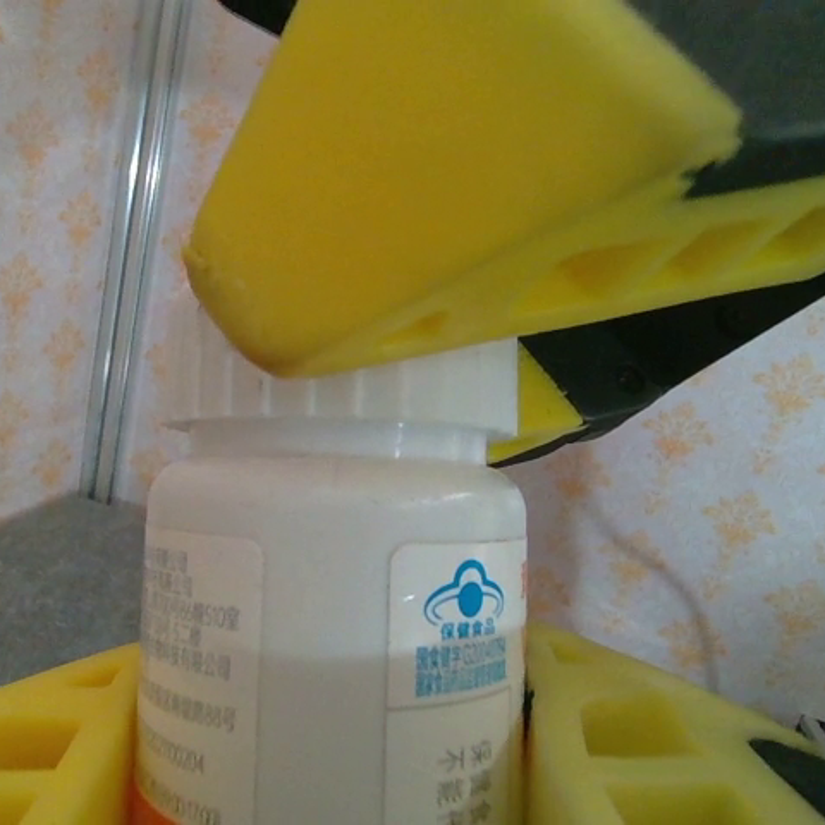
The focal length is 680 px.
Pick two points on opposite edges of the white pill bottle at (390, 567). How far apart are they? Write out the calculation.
Physical size ≈ 4.0 cm
Endpoints: (147, 564), (525, 570)
Size in pixels = √((525 - 147)² + (570 - 564)²) = 378 px
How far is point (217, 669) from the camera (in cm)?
6.2
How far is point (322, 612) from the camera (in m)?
0.060
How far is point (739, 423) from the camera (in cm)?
57.9
